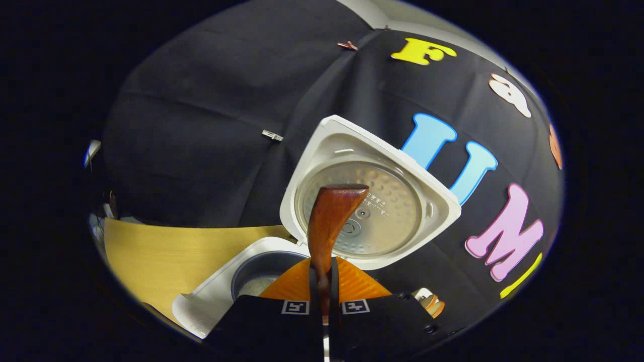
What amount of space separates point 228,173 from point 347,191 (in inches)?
37.35

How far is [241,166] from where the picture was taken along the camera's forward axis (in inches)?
33.51

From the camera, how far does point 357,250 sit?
25.5cm

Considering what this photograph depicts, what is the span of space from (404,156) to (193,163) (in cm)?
91.0

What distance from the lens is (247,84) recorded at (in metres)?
0.636

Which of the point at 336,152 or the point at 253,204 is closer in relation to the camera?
the point at 336,152

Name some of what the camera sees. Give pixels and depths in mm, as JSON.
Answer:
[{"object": "spoon handle", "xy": [329, 221], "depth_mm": 96}, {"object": "lid", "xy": [382, 211], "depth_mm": 217}]

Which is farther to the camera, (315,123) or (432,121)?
(315,123)

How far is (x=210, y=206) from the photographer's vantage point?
2.700ft

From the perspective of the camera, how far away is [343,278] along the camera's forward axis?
0.095m

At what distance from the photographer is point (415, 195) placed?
0.624 ft

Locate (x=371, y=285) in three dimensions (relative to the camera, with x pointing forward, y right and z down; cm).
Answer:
(8.3, 3.1, 7.4)

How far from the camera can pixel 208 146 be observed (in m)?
0.667

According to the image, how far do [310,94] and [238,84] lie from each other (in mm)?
403

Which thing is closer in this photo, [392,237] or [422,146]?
[392,237]

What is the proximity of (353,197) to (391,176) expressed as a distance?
0.393 ft

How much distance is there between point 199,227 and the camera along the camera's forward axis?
0.797 meters

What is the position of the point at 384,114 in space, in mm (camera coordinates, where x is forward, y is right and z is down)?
(510, 223, -288)
